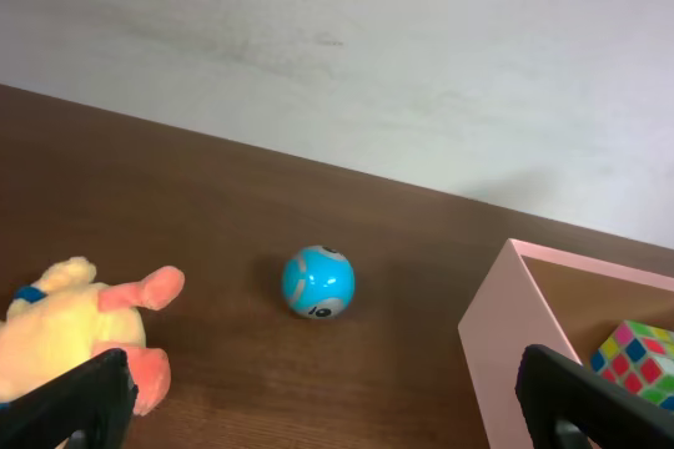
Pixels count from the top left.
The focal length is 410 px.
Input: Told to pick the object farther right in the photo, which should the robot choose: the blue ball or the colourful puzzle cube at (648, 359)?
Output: the colourful puzzle cube
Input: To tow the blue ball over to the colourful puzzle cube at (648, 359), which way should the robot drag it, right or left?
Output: right
